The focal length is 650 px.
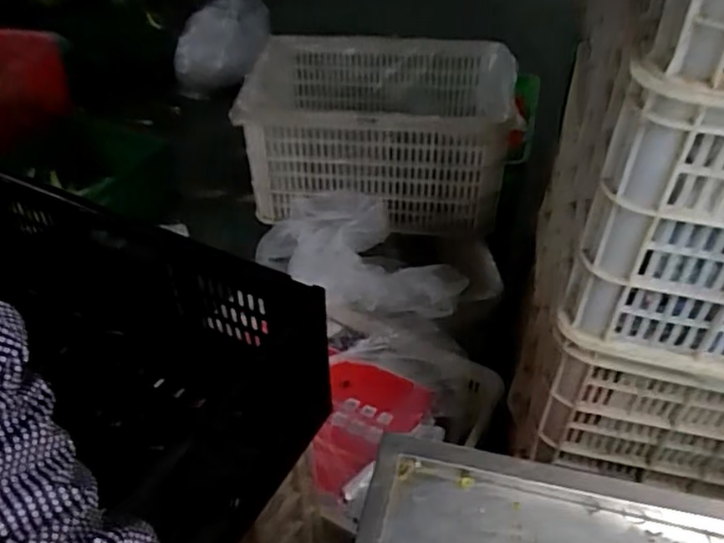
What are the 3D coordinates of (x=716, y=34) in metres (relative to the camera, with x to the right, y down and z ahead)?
(0.289, -0.194, 0.533)

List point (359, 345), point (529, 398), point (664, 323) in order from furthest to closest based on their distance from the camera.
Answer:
1. point (359, 345)
2. point (529, 398)
3. point (664, 323)

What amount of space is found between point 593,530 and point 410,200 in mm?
1180

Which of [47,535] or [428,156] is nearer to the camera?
[47,535]

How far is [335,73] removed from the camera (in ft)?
6.051

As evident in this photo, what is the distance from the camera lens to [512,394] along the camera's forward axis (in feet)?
3.766

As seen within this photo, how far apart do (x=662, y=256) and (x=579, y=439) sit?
1.110 ft

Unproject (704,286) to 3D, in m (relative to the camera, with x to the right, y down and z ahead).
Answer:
(0.358, 0.015, 0.683)

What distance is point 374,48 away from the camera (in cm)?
176.4

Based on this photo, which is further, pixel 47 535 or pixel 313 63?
pixel 313 63

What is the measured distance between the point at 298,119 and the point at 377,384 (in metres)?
0.616

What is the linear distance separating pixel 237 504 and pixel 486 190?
111.4 cm

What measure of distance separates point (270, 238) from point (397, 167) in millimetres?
362

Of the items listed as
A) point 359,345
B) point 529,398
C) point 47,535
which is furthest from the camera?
point 359,345

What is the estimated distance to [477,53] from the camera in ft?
5.879

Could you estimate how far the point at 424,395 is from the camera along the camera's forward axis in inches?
50.65

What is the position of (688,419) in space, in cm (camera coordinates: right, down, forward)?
(41.1, 18.7, 82.1)

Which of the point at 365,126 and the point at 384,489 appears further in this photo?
the point at 365,126

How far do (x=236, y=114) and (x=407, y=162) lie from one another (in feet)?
1.360

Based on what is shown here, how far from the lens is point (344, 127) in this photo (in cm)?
147.9

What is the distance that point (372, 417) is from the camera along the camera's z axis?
1.214 m

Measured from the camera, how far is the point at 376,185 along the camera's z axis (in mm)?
1615

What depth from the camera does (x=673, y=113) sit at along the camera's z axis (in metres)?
0.563
